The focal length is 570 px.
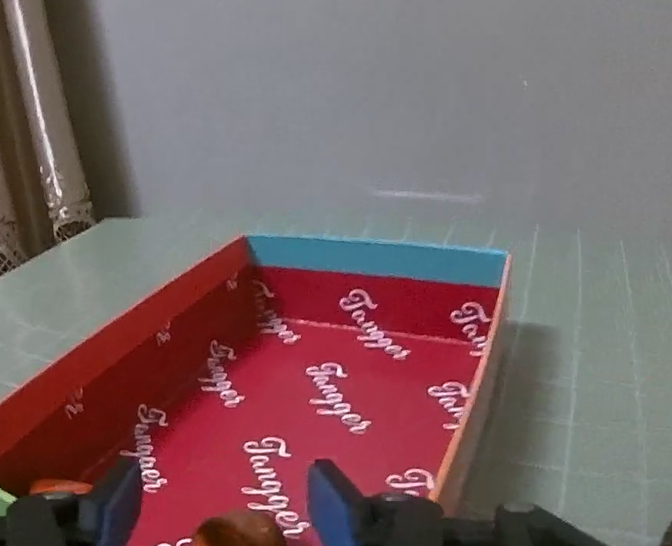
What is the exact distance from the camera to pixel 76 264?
0.545m

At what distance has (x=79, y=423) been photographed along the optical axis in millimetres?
241

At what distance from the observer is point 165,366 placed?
0.304m

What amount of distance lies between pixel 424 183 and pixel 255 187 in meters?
0.205

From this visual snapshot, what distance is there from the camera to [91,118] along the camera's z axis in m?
0.737

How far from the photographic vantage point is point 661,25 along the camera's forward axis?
42.9cm

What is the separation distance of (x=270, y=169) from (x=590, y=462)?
50.4 cm

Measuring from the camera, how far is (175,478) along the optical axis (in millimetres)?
243

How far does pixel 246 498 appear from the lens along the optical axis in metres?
0.230

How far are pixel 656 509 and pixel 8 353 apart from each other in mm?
417

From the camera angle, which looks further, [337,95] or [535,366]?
[337,95]

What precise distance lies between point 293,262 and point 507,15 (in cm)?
33.0

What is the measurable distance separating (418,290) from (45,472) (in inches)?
8.93

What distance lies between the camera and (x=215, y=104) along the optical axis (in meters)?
0.654

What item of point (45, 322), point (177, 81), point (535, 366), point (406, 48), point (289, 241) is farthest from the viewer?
point (177, 81)

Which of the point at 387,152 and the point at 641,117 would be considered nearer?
the point at 641,117

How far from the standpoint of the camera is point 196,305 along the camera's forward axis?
33.1 centimetres

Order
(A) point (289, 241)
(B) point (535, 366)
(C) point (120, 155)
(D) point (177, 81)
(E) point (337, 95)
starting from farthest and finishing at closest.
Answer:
(C) point (120, 155), (D) point (177, 81), (E) point (337, 95), (A) point (289, 241), (B) point (535, 366)

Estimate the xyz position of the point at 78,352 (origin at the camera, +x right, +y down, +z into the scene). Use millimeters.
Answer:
(-118, 35, 243)

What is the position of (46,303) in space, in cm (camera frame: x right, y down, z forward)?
(-25.1, 2.3, 45.6)

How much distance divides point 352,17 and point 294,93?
11.0 centimetres

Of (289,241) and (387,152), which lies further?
(387,152)

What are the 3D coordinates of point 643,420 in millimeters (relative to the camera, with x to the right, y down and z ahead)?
(162, 69, 260)
